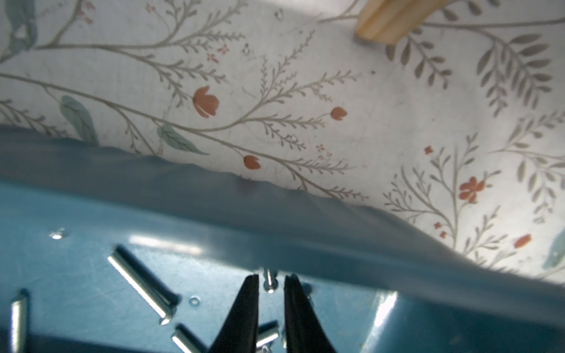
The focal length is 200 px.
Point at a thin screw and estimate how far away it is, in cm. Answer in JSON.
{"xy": [165, 310], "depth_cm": 10.6}
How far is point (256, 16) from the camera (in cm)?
8.3
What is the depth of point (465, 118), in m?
0.095
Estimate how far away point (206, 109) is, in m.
0.090
